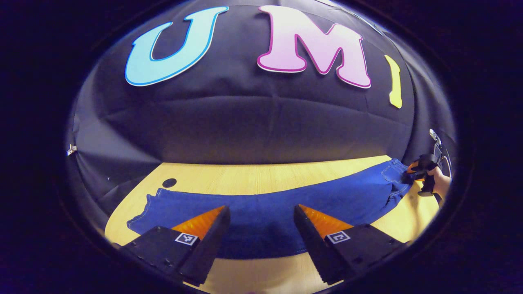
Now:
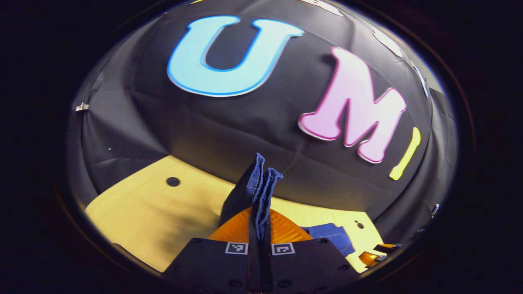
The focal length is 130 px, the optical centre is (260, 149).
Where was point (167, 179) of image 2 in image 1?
[163, 182]
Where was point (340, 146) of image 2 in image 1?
[316, 75]
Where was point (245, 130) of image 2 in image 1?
[211, 95]
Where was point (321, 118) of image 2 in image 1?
[278, 55]
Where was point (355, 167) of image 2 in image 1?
[346, 95]
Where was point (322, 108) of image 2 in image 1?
[275, 46]
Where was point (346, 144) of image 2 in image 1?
[321, 72]
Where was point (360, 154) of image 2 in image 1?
[343, 80]
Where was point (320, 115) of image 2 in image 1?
[276, 52]
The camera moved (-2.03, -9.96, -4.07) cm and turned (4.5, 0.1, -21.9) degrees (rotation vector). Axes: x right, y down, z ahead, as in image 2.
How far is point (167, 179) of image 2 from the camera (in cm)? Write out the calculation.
Same point in image 1: (163, 182)
Lens distortion: too large to triangulate
Depth by eye ≈ 38.2 cm
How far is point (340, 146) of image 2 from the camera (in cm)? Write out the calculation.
Same point in image 1: (316, 75)
Lens distortion: too large to triangulate
Depth by eye ≈ 28.9 cm
